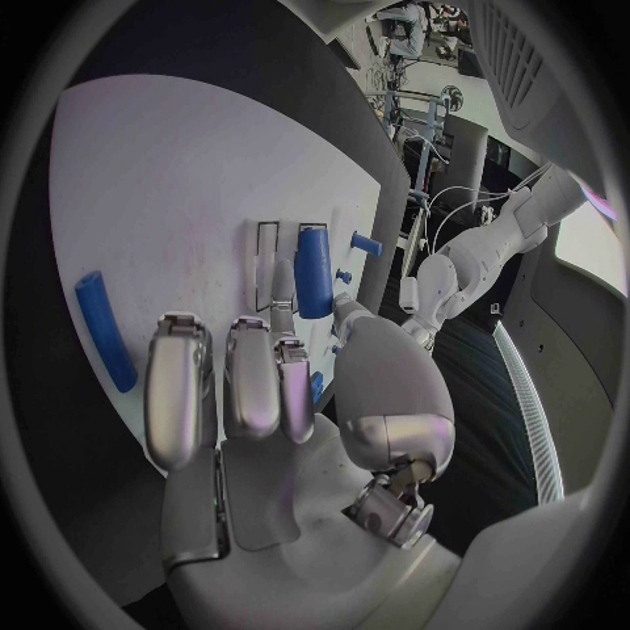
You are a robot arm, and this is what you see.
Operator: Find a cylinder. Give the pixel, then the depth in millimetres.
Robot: (313, 269), 135 mm
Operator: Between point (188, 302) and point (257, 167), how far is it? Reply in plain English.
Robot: 84 mm
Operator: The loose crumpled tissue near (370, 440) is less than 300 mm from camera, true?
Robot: There isn't a loose crumpled tissue in this view.
